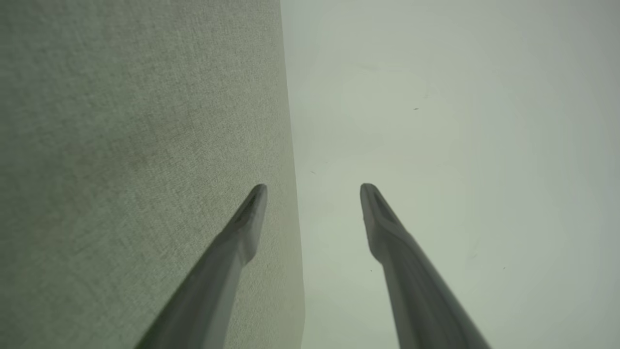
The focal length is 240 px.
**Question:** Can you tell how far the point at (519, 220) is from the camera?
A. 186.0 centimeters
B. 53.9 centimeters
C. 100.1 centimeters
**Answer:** B

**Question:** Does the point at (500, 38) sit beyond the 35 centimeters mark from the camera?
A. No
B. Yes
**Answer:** B

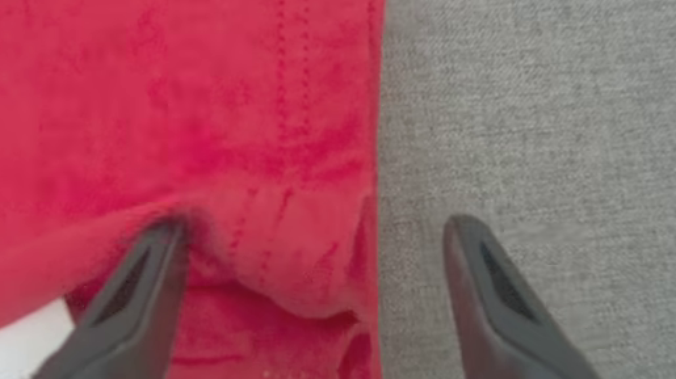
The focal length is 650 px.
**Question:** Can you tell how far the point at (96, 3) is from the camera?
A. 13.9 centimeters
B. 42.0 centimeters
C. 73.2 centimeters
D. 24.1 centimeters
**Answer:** A

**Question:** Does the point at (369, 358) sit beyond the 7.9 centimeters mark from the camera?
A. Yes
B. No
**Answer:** A

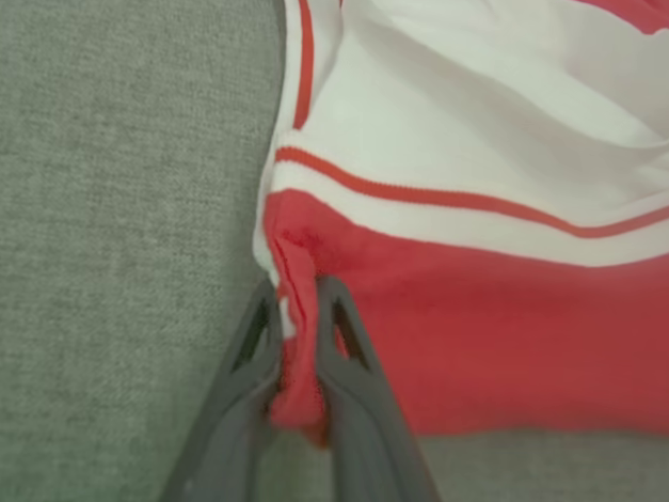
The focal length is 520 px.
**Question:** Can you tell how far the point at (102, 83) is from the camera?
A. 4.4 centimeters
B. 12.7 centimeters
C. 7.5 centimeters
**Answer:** B

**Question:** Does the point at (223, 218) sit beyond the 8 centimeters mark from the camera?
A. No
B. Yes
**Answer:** B

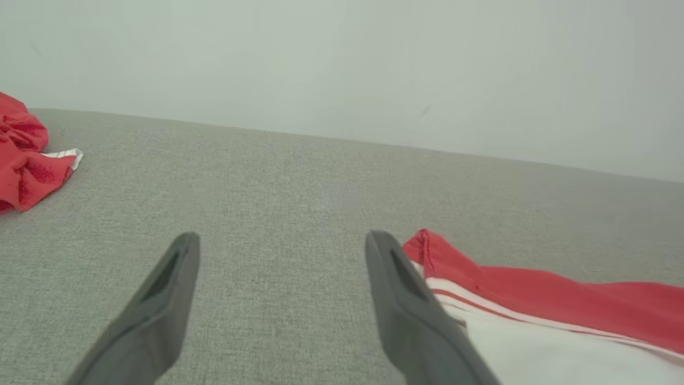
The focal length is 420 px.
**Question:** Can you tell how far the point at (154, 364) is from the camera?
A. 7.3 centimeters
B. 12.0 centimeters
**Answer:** A

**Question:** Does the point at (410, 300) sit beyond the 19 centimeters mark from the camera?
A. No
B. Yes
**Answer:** A

